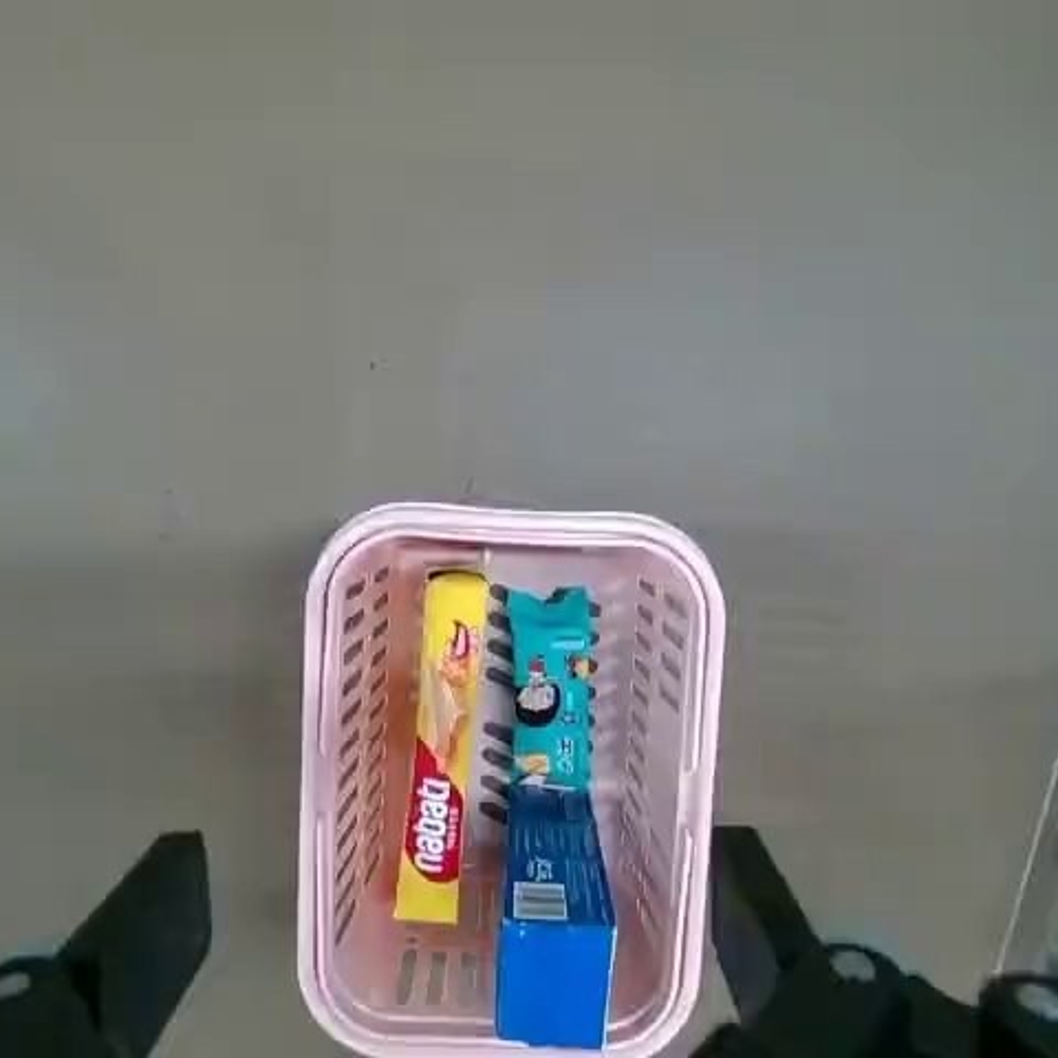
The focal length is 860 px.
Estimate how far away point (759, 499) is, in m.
0.552
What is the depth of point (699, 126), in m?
0.534
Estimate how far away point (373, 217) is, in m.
0.537
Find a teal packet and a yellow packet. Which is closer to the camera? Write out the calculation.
Teal packet: at (547, 627), depth ≈ 52.5 cm
Yellow packet: at (455, 600), depth ≈ 46.0 cm
Compare the depths: 46.0 < 52.5
Answer: yellow packet
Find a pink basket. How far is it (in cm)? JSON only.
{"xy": [391, 986], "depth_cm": 45.7}
